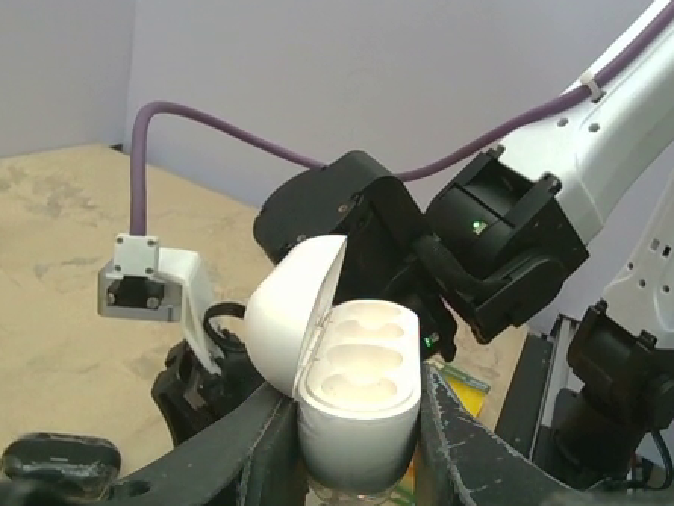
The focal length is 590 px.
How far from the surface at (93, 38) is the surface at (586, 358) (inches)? 30.7 in.
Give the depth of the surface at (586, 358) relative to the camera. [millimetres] 454 mm.
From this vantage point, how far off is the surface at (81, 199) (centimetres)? 75.8 cm.
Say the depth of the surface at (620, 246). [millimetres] 712 mm.
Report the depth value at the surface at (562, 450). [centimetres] 49.5 cm.
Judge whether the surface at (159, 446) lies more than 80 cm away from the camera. No.
